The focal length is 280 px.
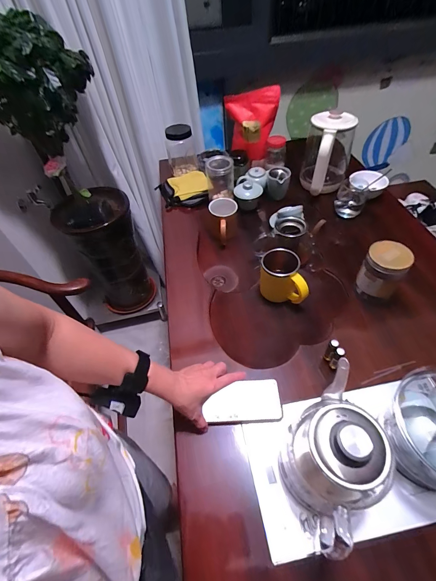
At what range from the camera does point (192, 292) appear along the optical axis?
1727 millimetres

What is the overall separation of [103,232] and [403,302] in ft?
3.355

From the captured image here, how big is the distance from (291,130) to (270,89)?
0.635 m

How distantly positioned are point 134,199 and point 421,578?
147.8 cm

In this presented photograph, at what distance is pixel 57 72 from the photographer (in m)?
0.696

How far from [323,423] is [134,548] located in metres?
0.251

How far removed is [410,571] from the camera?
0.506m

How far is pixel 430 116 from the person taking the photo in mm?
1465

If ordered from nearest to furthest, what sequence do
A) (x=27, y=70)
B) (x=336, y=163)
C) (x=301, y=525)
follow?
(x=301, y=525) → (x=27, y=70) → (x=336, y=163)

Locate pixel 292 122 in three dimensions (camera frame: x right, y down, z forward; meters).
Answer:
(0.362, -0.821, 1.373)

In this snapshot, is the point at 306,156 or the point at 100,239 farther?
the point at 100,239

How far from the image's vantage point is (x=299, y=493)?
1.395ft

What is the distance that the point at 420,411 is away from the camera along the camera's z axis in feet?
1.429

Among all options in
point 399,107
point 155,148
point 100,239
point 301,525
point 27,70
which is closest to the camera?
point 301,525

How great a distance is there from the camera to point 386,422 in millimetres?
471

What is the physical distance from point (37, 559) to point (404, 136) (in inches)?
79.79

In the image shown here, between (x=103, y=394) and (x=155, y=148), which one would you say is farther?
(x=155, y=148)

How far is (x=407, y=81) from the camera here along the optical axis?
1299 mm

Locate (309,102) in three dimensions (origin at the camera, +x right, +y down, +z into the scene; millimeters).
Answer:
(427, -881, 1321)

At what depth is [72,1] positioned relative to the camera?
76.0 centimetres

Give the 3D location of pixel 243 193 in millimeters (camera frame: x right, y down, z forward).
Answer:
(80, -308, 895)

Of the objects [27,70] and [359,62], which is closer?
[27,70]

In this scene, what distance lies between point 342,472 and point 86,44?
4.268ft
